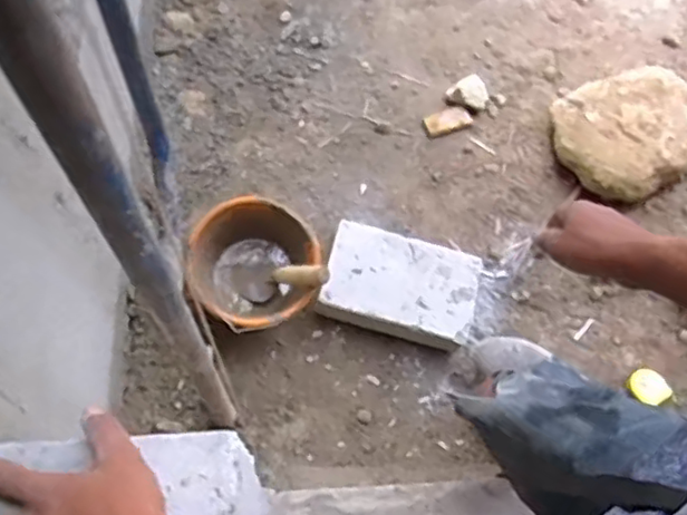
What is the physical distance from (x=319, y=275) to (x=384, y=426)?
1.124 feet

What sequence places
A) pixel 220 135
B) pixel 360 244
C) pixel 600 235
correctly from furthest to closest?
pixel 220 135, pixel 360 244, pixel 600 235

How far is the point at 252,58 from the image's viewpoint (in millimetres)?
1666

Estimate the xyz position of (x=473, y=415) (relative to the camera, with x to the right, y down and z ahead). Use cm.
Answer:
(15.2, 18.4, 79.1)

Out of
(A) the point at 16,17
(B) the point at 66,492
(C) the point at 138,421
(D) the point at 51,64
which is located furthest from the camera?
(C) the point at 138,421

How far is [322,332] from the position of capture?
1431 mm

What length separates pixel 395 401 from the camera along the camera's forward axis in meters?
1.39

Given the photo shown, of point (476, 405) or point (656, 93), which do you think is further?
point (656, 93)

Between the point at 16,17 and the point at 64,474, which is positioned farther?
the point at 64,474

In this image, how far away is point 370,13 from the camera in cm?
179.3

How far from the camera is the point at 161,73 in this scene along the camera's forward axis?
1578 millimetres

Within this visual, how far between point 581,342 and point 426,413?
37.6 centimetres

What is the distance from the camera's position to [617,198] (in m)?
1.54

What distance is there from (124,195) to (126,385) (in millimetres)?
880

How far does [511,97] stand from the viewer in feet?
5.58

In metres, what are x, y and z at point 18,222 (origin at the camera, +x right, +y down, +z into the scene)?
(-0.391, -0.042, 0.815)

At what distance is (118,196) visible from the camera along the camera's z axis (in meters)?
0.49

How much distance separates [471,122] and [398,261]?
0.45 metres

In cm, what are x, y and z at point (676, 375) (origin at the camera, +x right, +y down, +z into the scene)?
(69.1, 24.4, 140.7)

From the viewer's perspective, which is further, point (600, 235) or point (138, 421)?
point (138, 421)

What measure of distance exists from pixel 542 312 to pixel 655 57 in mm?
791

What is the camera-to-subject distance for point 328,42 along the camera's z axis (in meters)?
1.72

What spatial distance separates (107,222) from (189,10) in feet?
4.39
